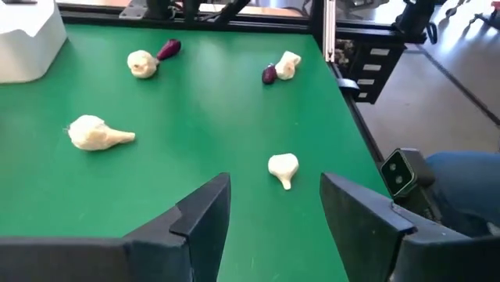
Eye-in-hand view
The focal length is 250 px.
Looking at the garlic bulb near (92, 136), how wide is it?
[a] 0.7 cm
[b] 0.3 cm
[c] 1.6 cm
[d] 3.6 cm
d

Using depth, how far is the garlic bulb near (92, 136) from the white basket near (32, 27)?
[a] 52.7 cm
[b] 25.7 cm
[c] 222.6 cm
[d] 108.4 cm
b

Which is closer to where the photo was taken from, the white basket or the garlic bulb near (92, 136)?
[a] the white basket
[b] the garlic bulb
b

